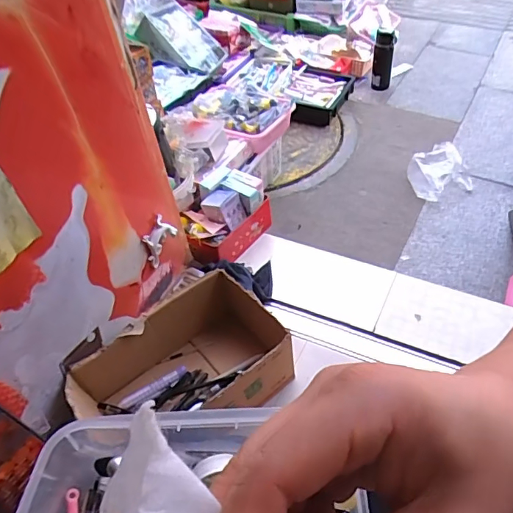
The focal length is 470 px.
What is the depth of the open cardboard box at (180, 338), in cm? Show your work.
Endpoints: (77, 418), (253, 295)
Actual size ≈ 36.3 cm
Size in pixels = √((253 − 77)² + (418 − 295)²) = 215 px
Depth = focal length × actual size / size in pixels = 470 × 36.3 / 215 = 79.4 cm
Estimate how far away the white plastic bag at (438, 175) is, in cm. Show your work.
Endpoints: (409, 183), (462, 160)
Actual size ≈ 17.3 cm
Size in pixels = √((462 − 409)² + (183 − 160)²) = 58 px
Depth = focal length × actual size / size in pixels = 470 × 17.3 / 58 = 140.2 cm
